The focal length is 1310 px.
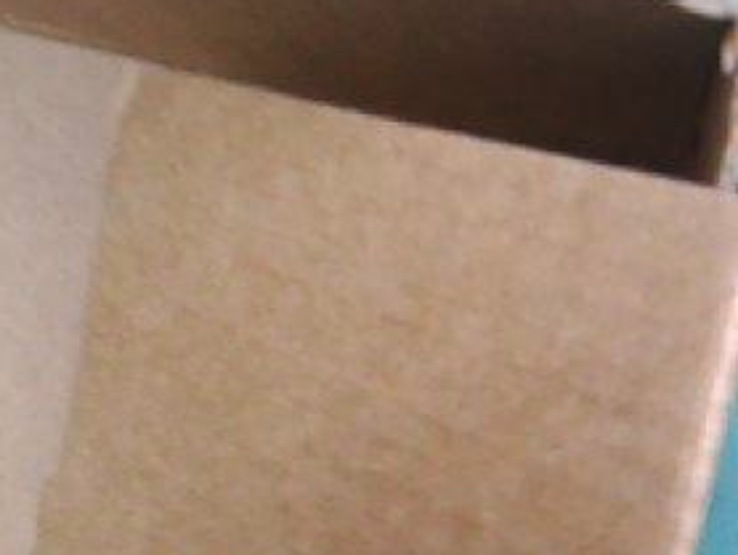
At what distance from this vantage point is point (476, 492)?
0.412 feet

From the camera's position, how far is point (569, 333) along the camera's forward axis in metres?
0.122

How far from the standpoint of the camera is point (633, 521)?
119mm

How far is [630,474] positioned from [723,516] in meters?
0.118

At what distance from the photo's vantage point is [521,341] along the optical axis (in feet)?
0.406

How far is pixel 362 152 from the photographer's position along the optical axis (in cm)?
13.1

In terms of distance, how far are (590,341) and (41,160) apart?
0.483ft

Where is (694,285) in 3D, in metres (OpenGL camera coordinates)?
(0.029, -0.001, -0.117)

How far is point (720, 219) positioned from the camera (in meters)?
0.116

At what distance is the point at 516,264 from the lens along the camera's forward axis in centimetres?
12.4

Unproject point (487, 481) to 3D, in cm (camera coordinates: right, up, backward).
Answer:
(1.1, -2.0, -12.5)

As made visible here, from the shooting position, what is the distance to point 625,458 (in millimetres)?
120

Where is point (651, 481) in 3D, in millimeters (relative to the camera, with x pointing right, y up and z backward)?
(26, -19, -119)

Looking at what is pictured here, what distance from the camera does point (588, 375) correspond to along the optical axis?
12.1cm
